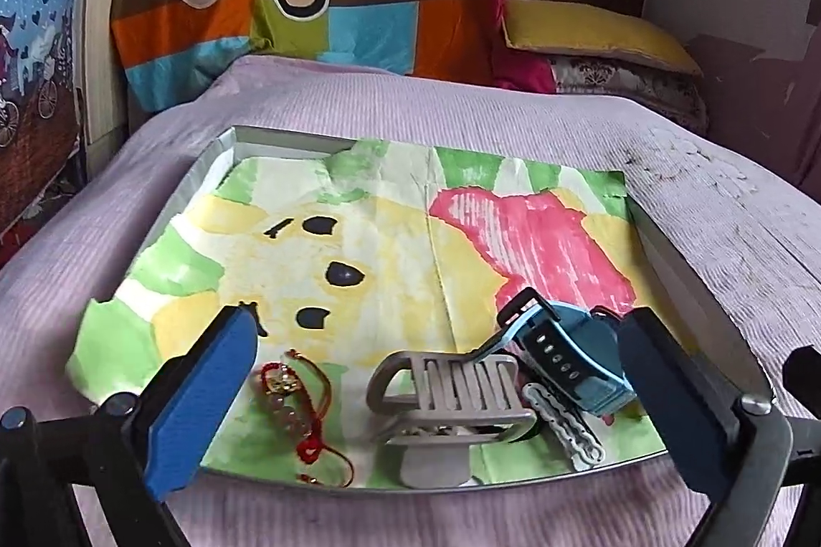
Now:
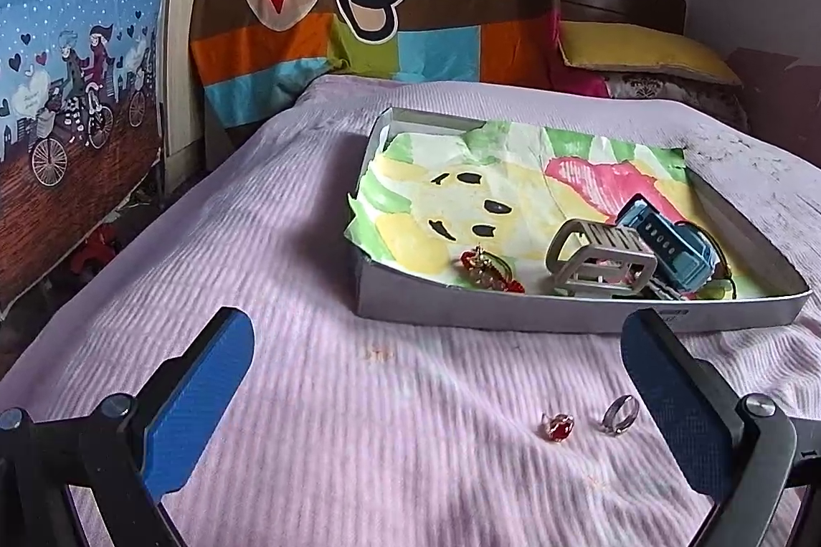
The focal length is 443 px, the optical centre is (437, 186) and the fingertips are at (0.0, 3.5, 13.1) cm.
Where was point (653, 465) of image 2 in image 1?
out of view
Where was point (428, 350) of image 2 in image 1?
[194, 513]
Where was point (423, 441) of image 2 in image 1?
out of view
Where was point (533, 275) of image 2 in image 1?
[360, 399]
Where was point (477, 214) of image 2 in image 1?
[310, 289]
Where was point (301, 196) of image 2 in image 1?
[83, 273]
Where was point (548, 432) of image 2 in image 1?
out of view
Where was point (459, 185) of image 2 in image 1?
[301, 238]
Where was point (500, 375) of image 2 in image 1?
out of view
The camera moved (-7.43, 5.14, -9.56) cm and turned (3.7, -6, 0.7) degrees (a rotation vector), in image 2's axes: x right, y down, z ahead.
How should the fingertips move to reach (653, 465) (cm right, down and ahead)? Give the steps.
Same point in image 1: out of view, so can't triangulate
Depth by eye ≈ 15.5 cm
Right of the camera ≈ 9.9 cm
Down from the camera ≈ 12.8 cm
From the fingertips = (right, down, depth) − fingertips = (9.9, 12.8, 15.5) − (0.0, 3.5, 13.1) = (9.9, 9.3, 2.4) cm
Between the fingers? no
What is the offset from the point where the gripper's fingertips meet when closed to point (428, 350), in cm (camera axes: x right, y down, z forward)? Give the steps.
Same point in image 1: (194, 513)
Lens distortion: too large to triangulate
Depth by eye ≈ 20.9 cm
Right of the camera ≈ -0.5 cm
Down from the camera ≈ 8.2 cm
From the fingertips = (right, down, depth) − fingertips = (-0.5, 8.2, 20.9) − (0.0, 3.5, 13.1) = (-0.5, 4.7, 7.8) cm
Between the fingers? no
